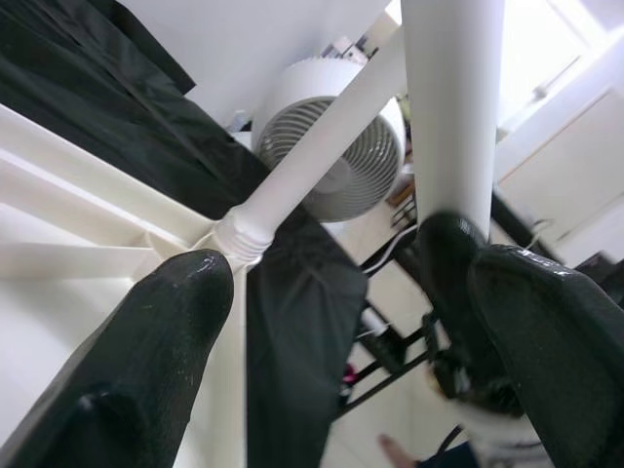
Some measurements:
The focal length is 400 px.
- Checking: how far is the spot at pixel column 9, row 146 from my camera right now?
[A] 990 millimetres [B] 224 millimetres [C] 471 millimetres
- [B]
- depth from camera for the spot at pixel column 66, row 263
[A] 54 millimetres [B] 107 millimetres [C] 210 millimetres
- [C]
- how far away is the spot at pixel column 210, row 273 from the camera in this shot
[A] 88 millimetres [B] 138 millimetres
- [A]
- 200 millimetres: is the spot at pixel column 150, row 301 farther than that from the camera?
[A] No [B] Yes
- [A]
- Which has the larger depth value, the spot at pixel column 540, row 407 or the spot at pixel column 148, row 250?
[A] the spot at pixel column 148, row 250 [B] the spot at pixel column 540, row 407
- [A]
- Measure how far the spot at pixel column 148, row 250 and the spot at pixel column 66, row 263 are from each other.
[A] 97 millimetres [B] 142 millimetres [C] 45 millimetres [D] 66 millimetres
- [C]
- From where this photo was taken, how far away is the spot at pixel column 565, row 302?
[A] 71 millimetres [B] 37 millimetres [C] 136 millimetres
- [A]
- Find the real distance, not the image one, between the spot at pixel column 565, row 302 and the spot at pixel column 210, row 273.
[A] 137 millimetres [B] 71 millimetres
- [B]
